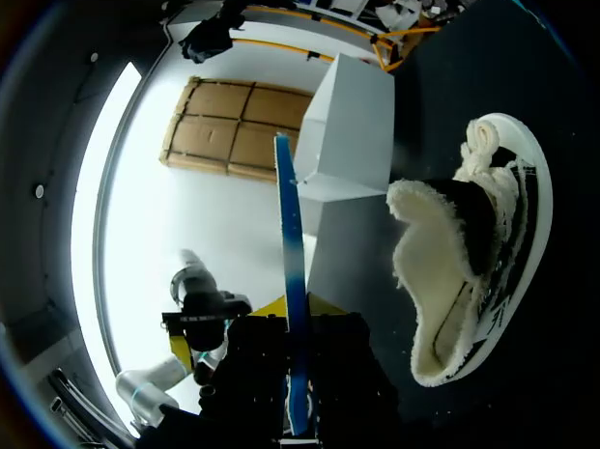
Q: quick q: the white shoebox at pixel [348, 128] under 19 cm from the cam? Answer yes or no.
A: No
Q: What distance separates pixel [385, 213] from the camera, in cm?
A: 34.8 cm
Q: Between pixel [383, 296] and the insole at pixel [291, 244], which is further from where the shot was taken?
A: Pixel [383, 296]
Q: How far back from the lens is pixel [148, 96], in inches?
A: 50.1 in
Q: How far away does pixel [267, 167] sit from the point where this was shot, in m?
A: 1.389 m
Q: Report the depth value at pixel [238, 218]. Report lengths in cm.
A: 147.2 cm
